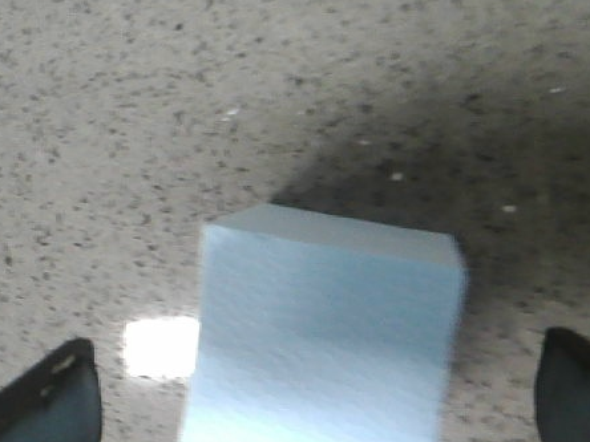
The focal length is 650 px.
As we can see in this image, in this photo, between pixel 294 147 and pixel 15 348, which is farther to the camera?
pixel 15 348

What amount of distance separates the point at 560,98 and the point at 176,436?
0.164 metres

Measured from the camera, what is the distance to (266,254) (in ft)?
0.499

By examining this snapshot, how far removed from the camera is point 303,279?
15.1 cm

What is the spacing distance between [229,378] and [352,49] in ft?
0.350

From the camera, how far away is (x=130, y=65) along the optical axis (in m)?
0.215

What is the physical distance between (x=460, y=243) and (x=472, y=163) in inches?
0.97

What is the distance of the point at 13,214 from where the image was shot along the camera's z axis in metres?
0.227

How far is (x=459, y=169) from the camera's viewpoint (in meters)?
0.199

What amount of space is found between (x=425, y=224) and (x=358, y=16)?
0.223ft

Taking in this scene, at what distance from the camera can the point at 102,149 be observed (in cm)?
22.0

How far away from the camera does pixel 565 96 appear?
191mm

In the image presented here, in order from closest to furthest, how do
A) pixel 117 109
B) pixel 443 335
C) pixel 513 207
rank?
pixel 443 335
pixel 513 207
pixel 117 109

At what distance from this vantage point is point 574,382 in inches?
3.98

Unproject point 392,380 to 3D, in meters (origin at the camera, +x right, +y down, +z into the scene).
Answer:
(0.022, 0.036, 0.149)

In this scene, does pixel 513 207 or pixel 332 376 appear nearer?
pixel 332 376

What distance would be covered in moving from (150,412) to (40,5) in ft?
0.460

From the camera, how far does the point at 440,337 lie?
0.478ft

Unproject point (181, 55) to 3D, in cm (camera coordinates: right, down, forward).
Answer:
(-3.7, -5.4, 21.2)

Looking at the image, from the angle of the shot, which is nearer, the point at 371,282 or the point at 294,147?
the point at 371,282

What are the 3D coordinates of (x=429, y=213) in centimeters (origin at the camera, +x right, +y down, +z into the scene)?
(4.2, -0.2, 20.1)

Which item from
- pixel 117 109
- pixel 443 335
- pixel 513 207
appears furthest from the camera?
pixel 117 109

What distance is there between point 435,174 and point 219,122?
71 millimetres
